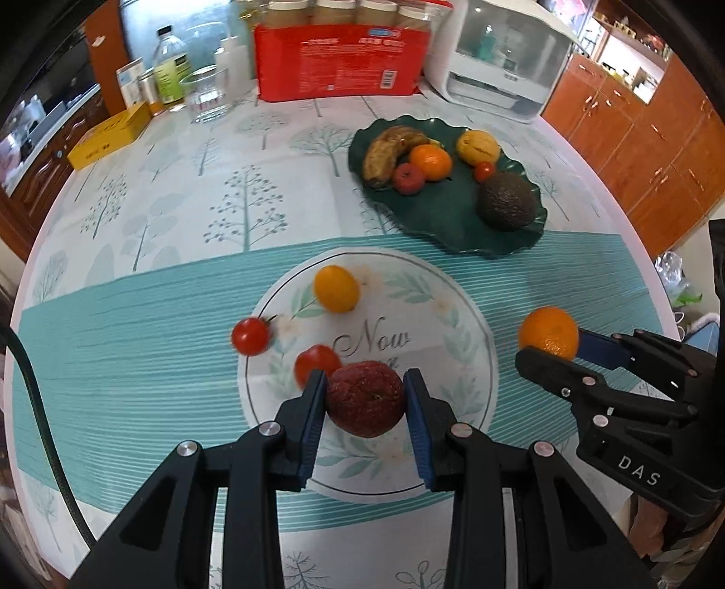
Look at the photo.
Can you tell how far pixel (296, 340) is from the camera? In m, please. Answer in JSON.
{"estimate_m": 0.203}
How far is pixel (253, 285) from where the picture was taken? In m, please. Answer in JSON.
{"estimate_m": 0.218}
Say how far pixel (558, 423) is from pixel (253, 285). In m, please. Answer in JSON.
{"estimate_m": 0.297}
